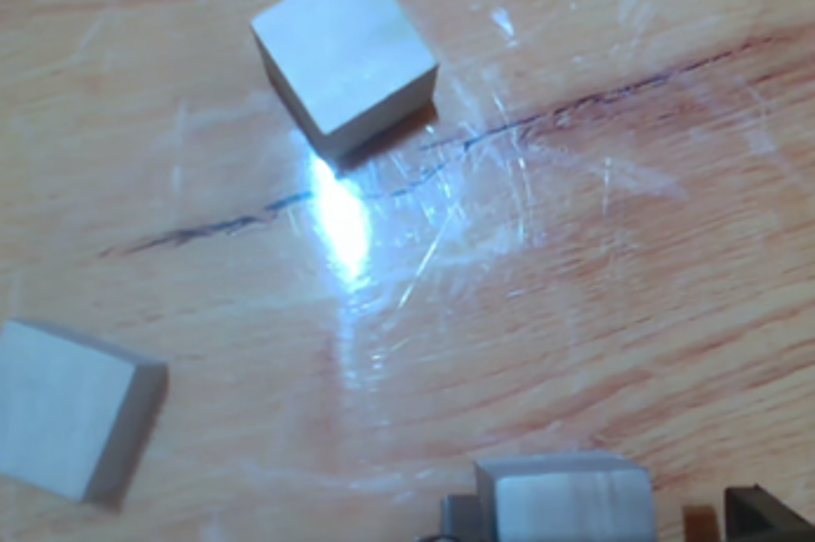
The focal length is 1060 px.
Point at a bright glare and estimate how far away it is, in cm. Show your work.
Pixel: (345, 227)
Edges: (322, 161), (360, 275)
Span in the image = sqrt((360 - 322)**2 + (275 - 161)**2) = 120 px
Actual span ~ 2.9 cm
Depth = focal length * actual span / span in the image = 1060 * 2.9 / 120 = 25.6 cm
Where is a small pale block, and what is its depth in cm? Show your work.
Pixel: (349, 62)
Edges: (284, 97), (406, 18)
Span in the image = sqrt((406 - 284)**2 + (97 - 18)**2) = 145 px
Actual span ~ 3.2 cm
Depth = focal length * actual span / span in the image = 1060 * 3.2 / 145 = 23.4 cm
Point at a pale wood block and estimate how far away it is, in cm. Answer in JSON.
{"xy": [568, 507], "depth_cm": 19.4}
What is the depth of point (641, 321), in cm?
25.4
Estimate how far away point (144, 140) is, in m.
0.26
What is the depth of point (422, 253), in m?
0.26
